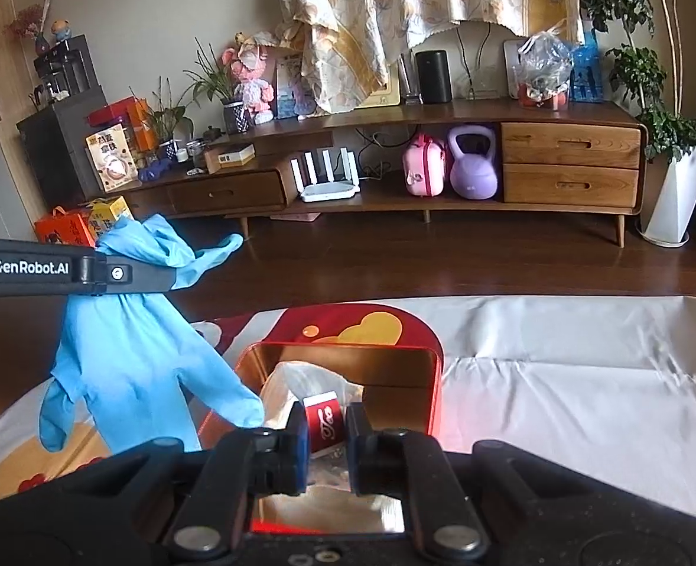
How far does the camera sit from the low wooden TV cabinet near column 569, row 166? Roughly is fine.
131 centimetres
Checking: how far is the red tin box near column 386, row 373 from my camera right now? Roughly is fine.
39 centimetres
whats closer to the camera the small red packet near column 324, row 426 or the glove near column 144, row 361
The small red packet
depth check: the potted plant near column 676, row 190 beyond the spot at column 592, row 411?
Yes
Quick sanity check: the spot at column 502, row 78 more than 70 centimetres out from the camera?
Yes
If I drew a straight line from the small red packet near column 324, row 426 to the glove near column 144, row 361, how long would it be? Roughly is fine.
12 centimetres
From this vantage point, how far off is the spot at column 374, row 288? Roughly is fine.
146 centimetres
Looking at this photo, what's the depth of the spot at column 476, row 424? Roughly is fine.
36 centimetres
